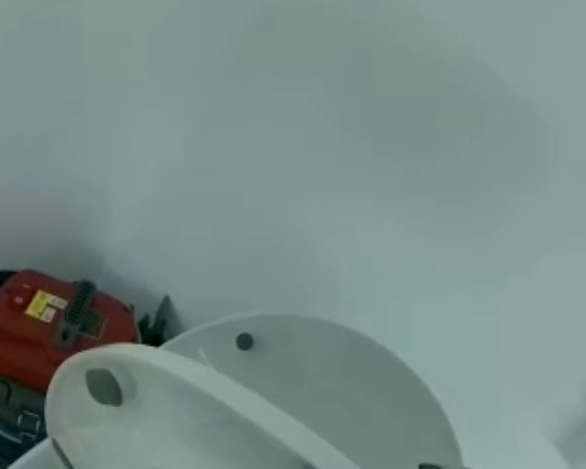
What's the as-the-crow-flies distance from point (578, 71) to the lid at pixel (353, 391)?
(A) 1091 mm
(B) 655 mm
(B)
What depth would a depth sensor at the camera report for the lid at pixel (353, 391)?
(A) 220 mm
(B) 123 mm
(A)
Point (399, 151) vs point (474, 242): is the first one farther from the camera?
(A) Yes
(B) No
(A)
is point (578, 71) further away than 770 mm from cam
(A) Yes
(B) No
(B)
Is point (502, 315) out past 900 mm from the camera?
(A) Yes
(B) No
(B)
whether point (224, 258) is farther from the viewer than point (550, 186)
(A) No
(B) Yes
(B)
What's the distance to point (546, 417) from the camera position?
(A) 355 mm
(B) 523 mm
(A)
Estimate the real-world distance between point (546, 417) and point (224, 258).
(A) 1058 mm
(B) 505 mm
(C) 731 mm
(C)
